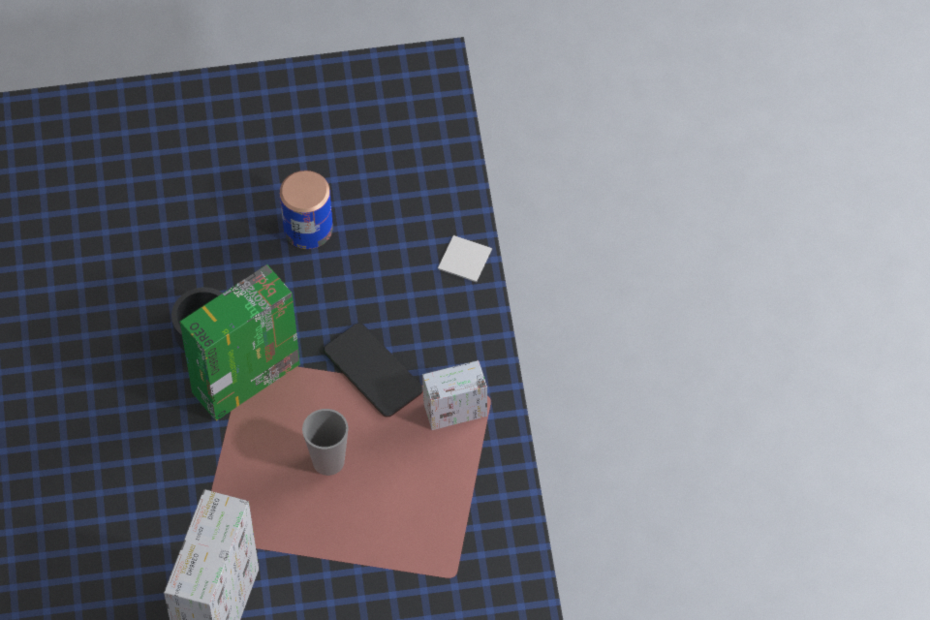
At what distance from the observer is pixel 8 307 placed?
4744 mm

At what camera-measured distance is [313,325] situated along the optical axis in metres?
4.722

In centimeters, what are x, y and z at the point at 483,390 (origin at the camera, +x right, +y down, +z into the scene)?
(2.7, 11.6, 457.1)

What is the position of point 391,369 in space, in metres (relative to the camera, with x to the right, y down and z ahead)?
(-0.107, 0.087, 4.672)

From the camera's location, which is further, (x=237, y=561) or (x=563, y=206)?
(x=563, y=206)

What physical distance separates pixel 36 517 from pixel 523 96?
1.495m

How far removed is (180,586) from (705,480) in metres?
1.281

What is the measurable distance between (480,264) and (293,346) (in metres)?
0.329

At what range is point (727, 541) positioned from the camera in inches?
205.72

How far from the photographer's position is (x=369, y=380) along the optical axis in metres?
4.664

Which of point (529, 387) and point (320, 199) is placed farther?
point (529, 387)

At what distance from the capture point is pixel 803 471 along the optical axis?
17.355 ft

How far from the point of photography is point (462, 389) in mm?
4563

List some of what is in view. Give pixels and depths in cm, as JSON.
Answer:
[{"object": "can", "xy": [306, 209], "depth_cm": 469.8}, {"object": "tile", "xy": [464, 259], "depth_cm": 477.4}]

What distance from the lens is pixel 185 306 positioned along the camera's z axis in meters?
4.710

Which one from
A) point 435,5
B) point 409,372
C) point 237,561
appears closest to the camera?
point 237,561

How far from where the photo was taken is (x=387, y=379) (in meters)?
4.664

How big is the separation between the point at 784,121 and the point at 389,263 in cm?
113.8
